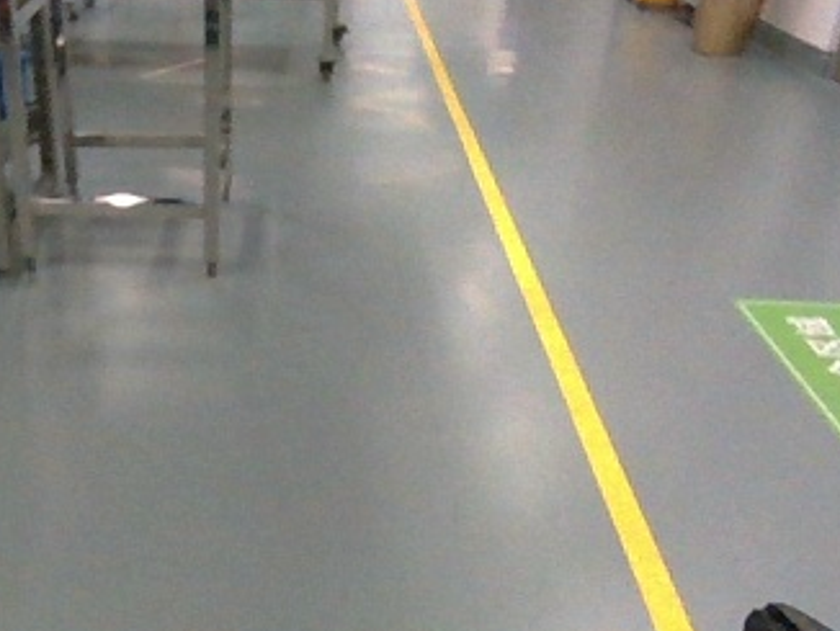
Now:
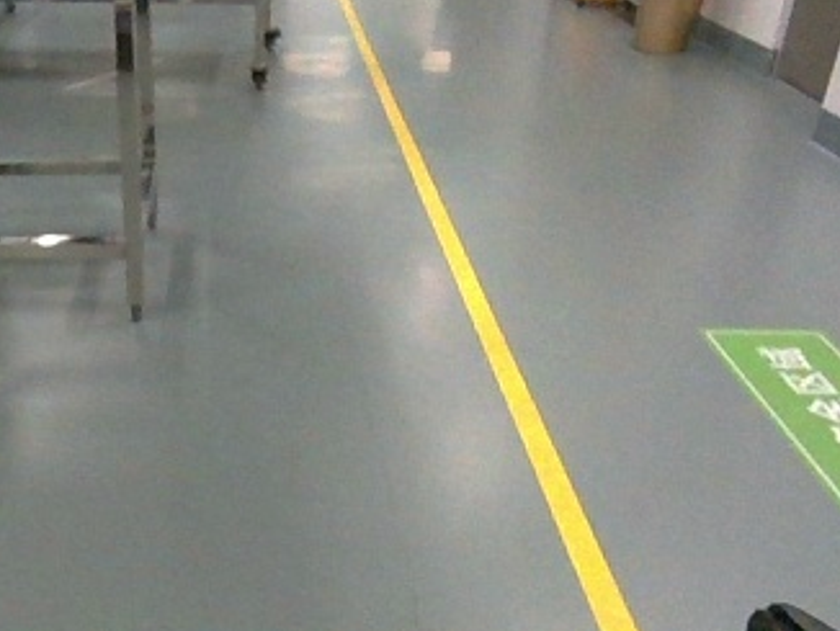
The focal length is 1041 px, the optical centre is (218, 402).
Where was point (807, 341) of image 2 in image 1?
[834, 312]
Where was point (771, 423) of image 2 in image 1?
[793, 380]
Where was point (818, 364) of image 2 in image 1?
out of view
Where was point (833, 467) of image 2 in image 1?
out of view
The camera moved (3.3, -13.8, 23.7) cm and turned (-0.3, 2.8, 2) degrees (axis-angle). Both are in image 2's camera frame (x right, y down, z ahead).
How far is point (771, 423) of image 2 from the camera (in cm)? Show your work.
Same point in image 1: (793, 380)
Lens distortion: small
With the camera's turn undone = (793, 380) rotated by (0.3, -2.8, -2) degrees = (727, 356)
Shift in y = 356 - 423 = -67 px
Pixels from centre = 356 - 402 = -46 px
Depth = (focal length * move down - pixels from centre * move ahead) / shift = (1041 * (-13.8) - (-46) * 23.7) / (-67) = (-14365.8 - (-1090.2)) / (-67) = -13275.6 / (-67) = 198.1 cm
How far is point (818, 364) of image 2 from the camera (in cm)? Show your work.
Same point in image 1: out of view, so can't triangulate
Estimated depth ~ 223.1 cm
